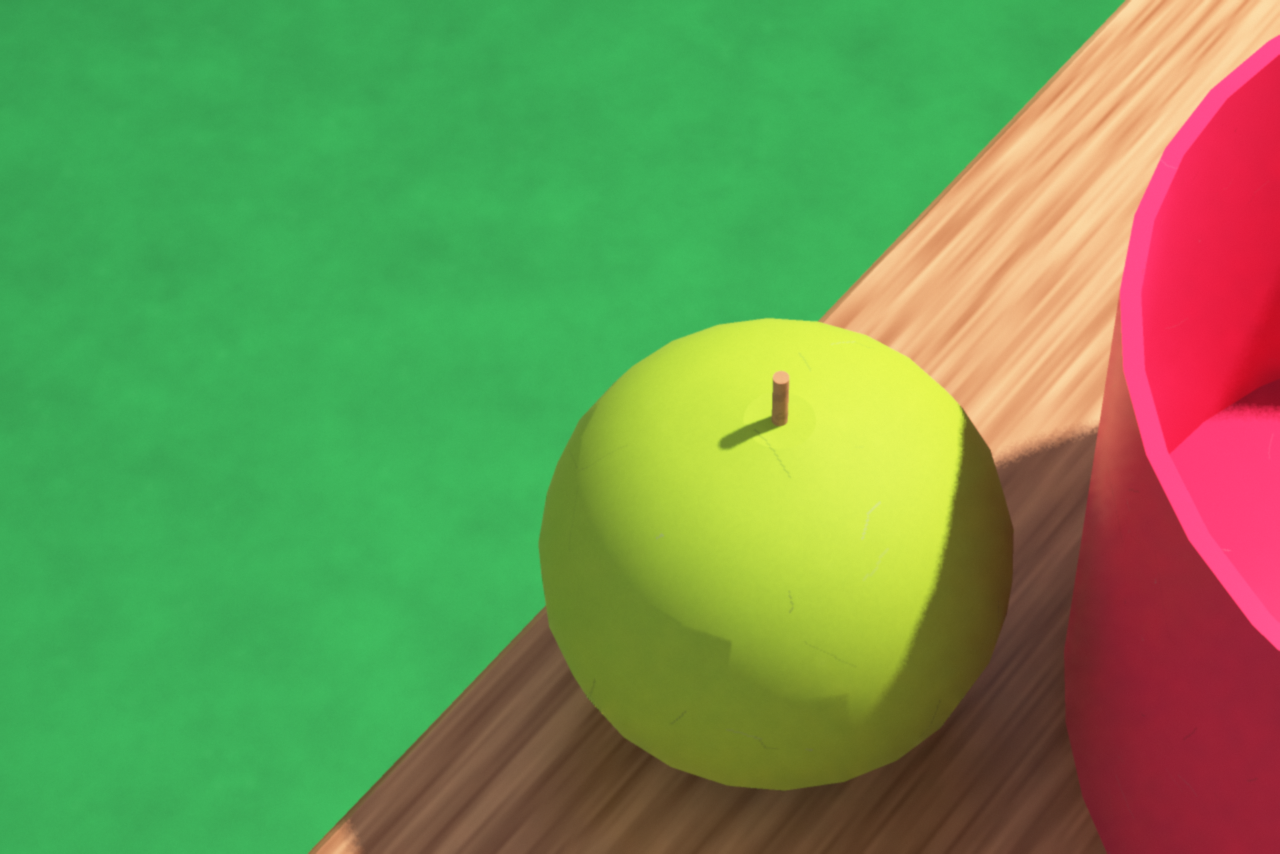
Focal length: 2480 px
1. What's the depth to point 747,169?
around 58.0 inches
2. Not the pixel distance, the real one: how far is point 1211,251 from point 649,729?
around 4.8 inches
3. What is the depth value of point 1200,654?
around 13.3 inches
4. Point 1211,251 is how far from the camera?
around 16.1 inches
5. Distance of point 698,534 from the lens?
around 14.4 inches
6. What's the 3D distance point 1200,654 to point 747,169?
around 45.3 inches
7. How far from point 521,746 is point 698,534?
around 2.8 inches
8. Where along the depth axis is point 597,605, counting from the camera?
around 14.8 inches
